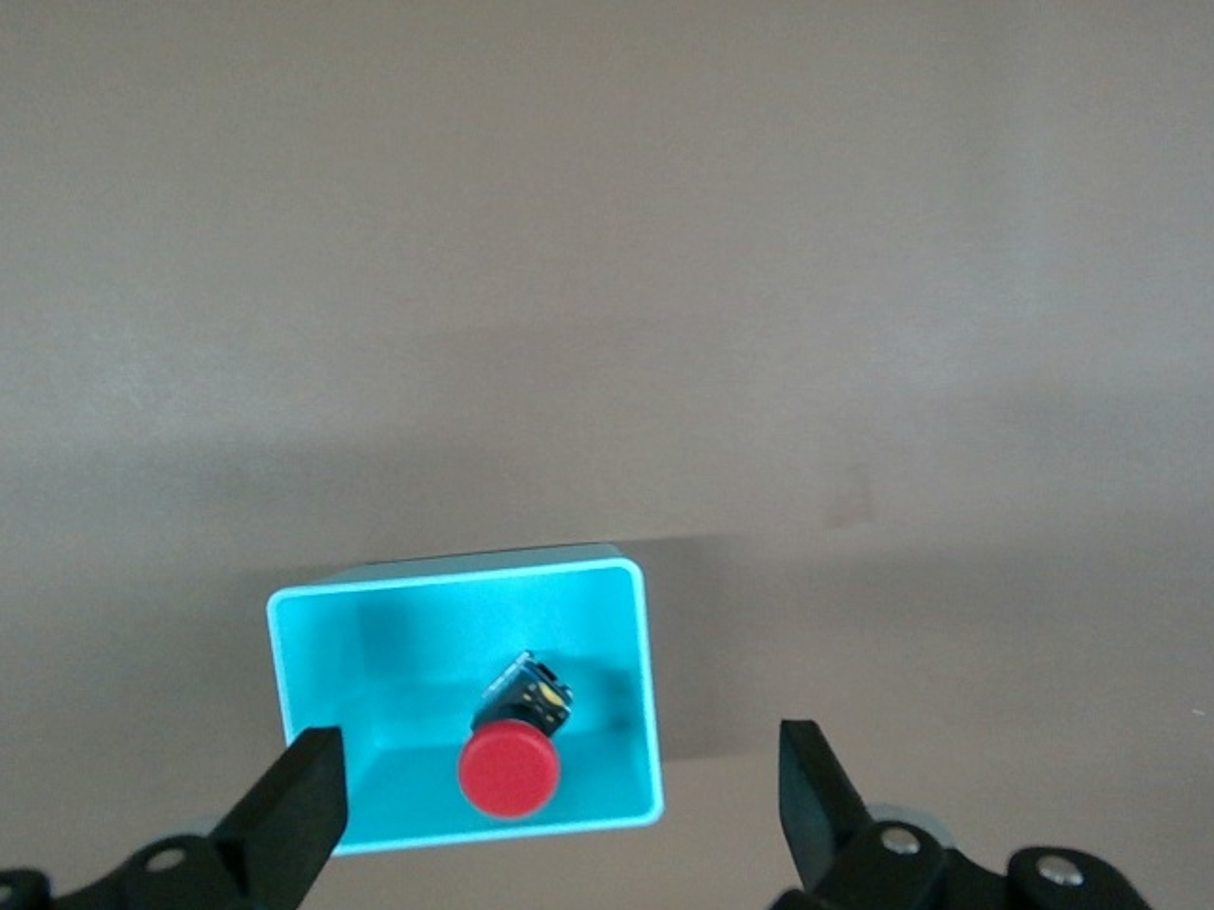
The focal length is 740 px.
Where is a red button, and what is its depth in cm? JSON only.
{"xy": [507, 759], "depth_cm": 27.8}
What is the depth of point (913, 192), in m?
0.336
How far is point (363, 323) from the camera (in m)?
0.337
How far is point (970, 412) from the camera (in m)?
0.346
